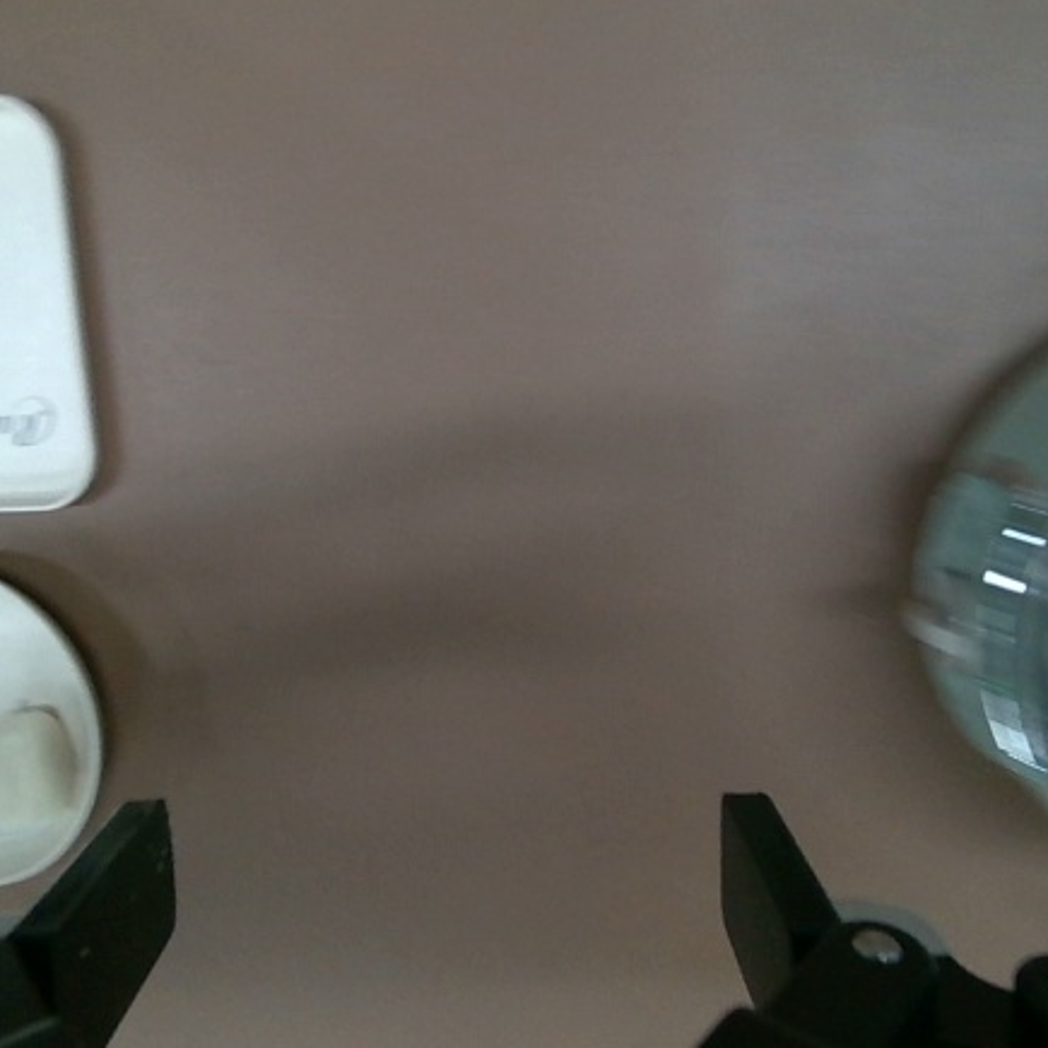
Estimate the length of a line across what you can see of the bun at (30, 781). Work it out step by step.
True size ≈ 6.7 cm
Edges: (11, 712), (42, 824)
Size in pixels = √((42 - 11)² + (824 - 712)²) = 116 px
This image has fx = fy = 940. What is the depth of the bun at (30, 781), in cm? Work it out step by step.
Depth = focal length · true size / size in pixels = 940 · 6.7 / 116 = 54.3 cm
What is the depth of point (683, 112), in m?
0.43
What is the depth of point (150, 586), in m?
0.53
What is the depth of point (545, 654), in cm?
48.6
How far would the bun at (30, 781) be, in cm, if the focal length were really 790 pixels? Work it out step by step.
Depth = focal length · true size / size in pixels = 790 · 6.7 / 116 = 45.6 cm
